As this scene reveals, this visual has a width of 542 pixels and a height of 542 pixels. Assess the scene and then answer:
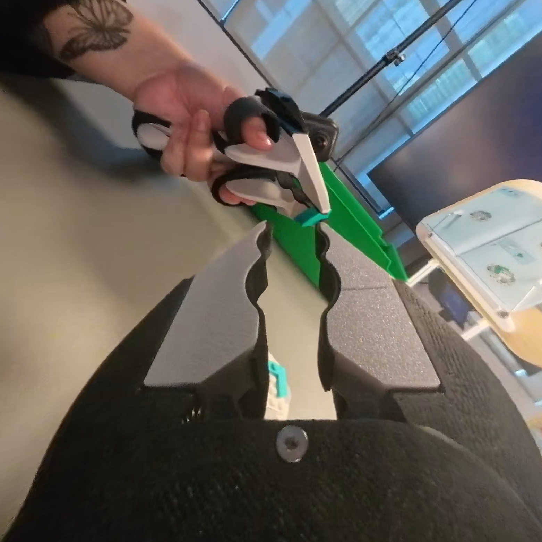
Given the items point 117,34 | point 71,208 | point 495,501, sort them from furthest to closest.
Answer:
point 117,34
point 71,208
point 495,501

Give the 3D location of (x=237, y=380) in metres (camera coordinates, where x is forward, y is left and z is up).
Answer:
(0.073, 0.008, -0.027)

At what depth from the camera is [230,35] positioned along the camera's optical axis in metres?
2.277

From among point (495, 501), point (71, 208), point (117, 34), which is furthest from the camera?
point (117, 34)

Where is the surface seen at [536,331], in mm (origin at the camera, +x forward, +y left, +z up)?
(342, -349, -78)

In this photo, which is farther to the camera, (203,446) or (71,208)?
(71,208)

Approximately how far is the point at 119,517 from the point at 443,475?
0.051 m

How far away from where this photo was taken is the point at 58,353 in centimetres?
13.0

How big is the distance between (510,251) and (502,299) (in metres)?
0.092

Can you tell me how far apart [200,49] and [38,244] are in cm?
292.1

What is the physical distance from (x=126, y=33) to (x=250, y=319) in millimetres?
239

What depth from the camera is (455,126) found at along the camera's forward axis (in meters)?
1.148

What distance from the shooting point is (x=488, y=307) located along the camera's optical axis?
1.241 ft

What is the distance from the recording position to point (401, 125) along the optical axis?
7.975 ft

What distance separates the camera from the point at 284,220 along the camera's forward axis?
0.362m

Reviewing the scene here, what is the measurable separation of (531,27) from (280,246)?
3259mm

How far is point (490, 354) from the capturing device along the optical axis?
133.75 inches

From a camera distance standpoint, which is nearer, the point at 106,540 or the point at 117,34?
the point at 106,540

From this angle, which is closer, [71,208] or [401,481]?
[401,481]

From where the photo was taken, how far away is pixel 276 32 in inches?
87.84

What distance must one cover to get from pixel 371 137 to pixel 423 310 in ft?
9.570

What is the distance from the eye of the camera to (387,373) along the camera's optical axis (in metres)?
0.066

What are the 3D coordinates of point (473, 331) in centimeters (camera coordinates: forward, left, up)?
(41.3, -31.6, -9.2)
